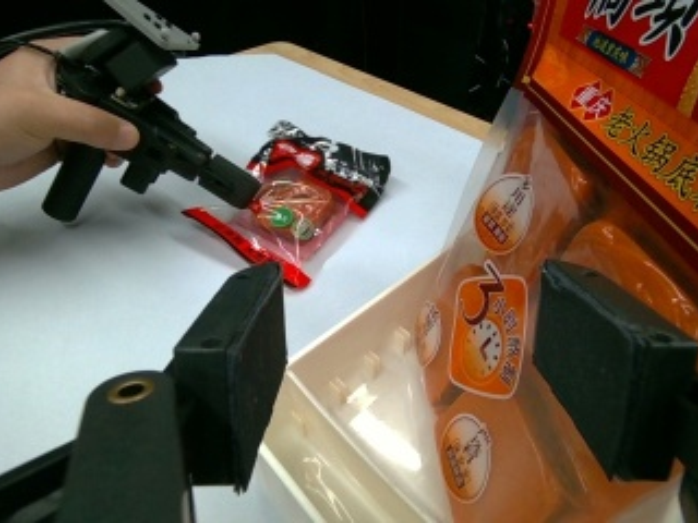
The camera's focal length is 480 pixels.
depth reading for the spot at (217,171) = 34.7 centimetres
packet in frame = true
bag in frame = true
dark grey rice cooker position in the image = not in the image
